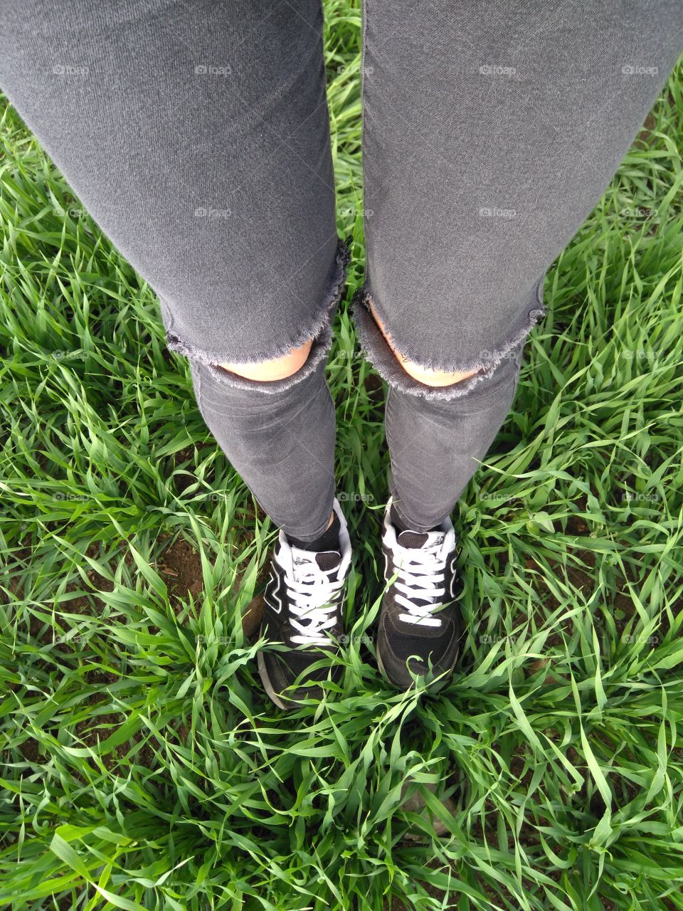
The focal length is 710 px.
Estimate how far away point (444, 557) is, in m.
0.830
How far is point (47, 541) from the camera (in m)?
0.916
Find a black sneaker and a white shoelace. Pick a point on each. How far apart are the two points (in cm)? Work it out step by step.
Black sneaker: at (303, 618), depth ~ 82.3 cm
White shoelace: at (421, 583), depth ~ 83.1 cm
Difference across the image ~ 14.2 cm
Depth difference = 83.1 - 82.3 = 0.8 cm
Distance = sqrt(difference across the image**2 + depth difference**2) = sqrt(14.2**2 + 0.8**2) = 14.2 cm
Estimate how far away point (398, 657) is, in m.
0.815
